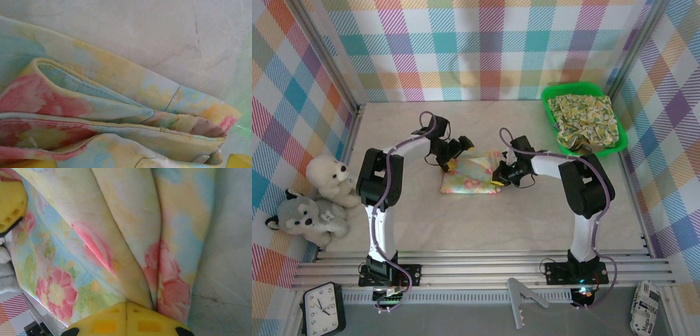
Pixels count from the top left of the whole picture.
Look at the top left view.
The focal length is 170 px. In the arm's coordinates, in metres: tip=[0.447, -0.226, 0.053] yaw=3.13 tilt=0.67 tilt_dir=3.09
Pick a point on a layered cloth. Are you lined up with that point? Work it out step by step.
Layered cloth: at (132, 124)
Where the gripper would land, going straight down: (123, 147)
Offset right in the image: about 0.010 m
Offset up in the image: about 0.010 m
Image right, in the arm's axes = (cos(yaw), sin(yaw)) = (cos(3.13), sin(3.13)) = (-1.000, 0.012)
Image up, in the arm's axes = (-sin(yaw), cos(yaw)) = (-0.012, -1.000)
Move = offset right * image right + offset up * image up = 0.010 * (-1.000, 0.012) + 0.010 * (-0.012, -1.000) = (-0.010, -0.010) m
Goal = tip + move = (0.447, -0.226) + (-0.010, -0.010) = (0.437, -0.236) m
Distance to move = sqrt((-0.010)^2 + (-0.010)^2) = 0.014 m
Lined up (within 0.02 m)? 0.014 < 0.02, so yes
